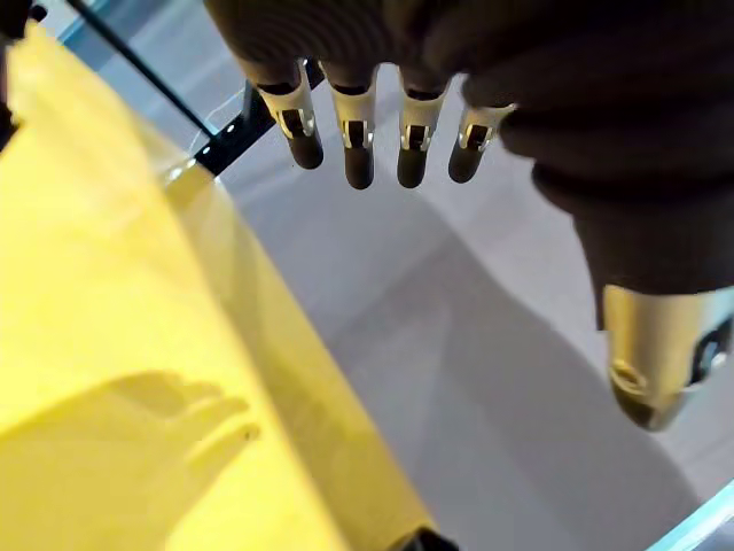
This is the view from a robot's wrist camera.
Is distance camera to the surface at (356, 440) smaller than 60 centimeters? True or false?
true
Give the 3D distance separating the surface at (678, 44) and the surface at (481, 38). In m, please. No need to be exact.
0.04 meters
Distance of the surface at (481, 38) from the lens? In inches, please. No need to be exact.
3 inches
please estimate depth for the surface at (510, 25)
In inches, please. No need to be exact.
3 inches
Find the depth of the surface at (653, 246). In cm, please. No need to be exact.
10 centimeters
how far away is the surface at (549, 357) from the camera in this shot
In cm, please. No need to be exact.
62 centimeters
